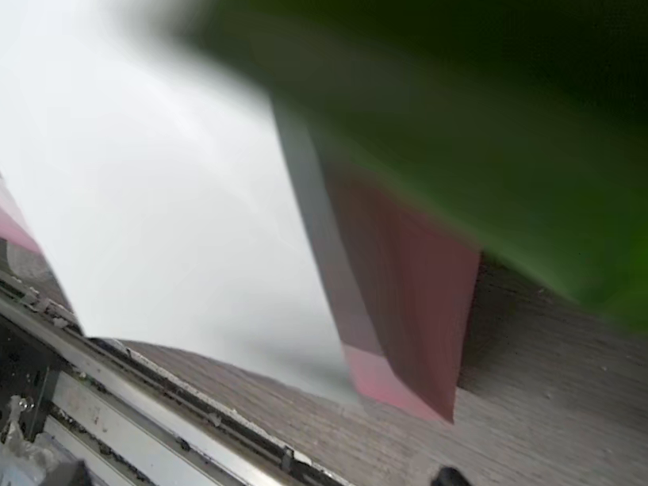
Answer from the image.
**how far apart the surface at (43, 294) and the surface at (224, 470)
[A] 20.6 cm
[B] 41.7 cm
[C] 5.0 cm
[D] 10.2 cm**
A

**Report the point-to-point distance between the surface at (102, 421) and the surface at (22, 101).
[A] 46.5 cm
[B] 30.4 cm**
B

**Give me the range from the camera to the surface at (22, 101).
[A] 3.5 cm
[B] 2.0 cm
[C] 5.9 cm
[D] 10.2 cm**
D

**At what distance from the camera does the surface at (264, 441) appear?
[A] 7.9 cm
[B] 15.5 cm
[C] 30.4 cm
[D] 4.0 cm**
C

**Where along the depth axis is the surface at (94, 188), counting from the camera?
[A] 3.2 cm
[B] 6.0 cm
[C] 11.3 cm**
C

